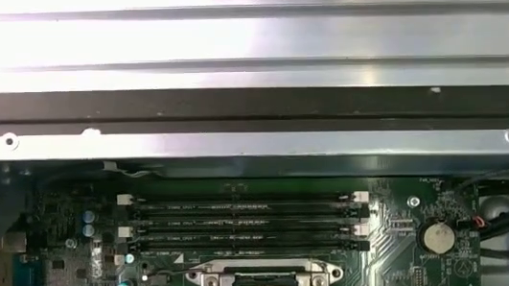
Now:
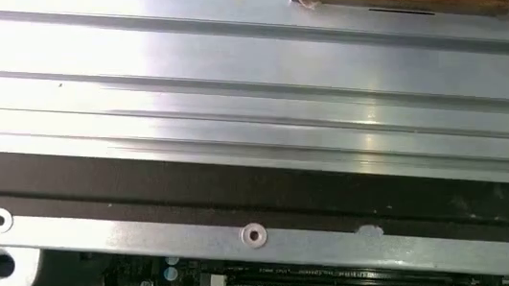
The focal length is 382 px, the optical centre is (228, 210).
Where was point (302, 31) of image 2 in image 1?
[202, 10]
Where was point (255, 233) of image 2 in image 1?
[10, 140]
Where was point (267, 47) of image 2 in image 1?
[173, 28]
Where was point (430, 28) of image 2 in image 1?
out of view
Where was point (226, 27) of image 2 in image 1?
[135, 13]
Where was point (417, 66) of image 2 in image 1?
[310, 33]
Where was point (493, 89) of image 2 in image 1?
[383, 48]
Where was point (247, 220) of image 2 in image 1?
[5, 131]
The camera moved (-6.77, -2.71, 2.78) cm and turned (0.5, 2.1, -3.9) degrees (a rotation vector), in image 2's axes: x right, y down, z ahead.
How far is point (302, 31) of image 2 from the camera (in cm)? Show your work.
Match in image 1: (202, 10)
Lens distortion: small
With the camera's turn undone = (202, 10) rotated by (-0.5, -2.1, 3.9) degrees = (202, 12)
Shift in x = 202 − 302 = -100 px
Pixels from centre = 202 − 228 = -26 px
Depth = (focal length × move right − pixels from centre × move ahead) / shift = (382 × (-6.77) − (-26) × 2.78) / (-100) = (-2586.14 − (-72.28)) / (-100) = -2513.86 / (-100) = 25.1 cm
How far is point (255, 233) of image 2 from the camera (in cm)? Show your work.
Match in image 1: (10, 140)
Lens distortion: small
With the camera's turn undone = (10, 140) rotated by (-0.5, -2.1, 3.9) degrees = (-3, 127)
Shift in x = -3 − 255 = -258 px
Pixels from centre = -3 − 228 = -231 px
Depth = (focal length × move right − pixels from centre × move ahead) / shift = (382 × (-6.77) − (-231) × 2.78) / (-258) = (-2586.14 − (-642.18)) / (-258) = -1943.96 / (-258) = 7.5 cm
